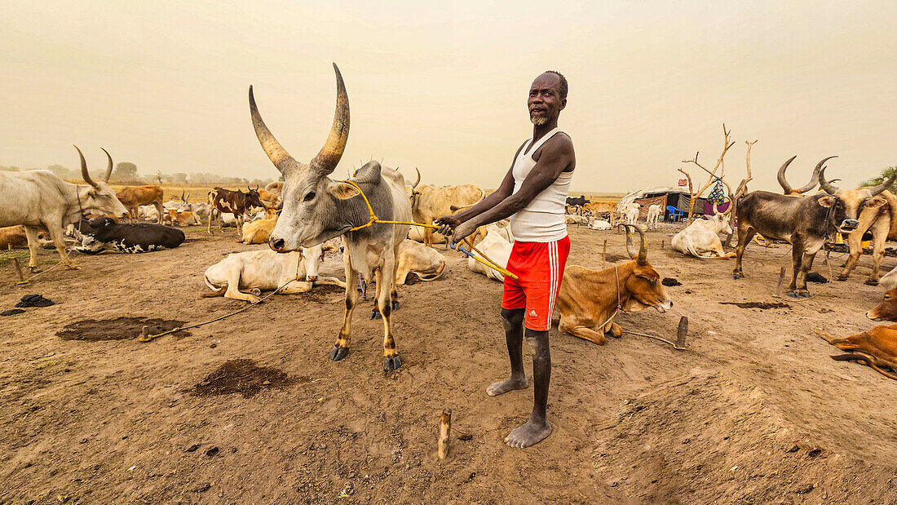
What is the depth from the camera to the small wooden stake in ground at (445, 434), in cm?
241.6
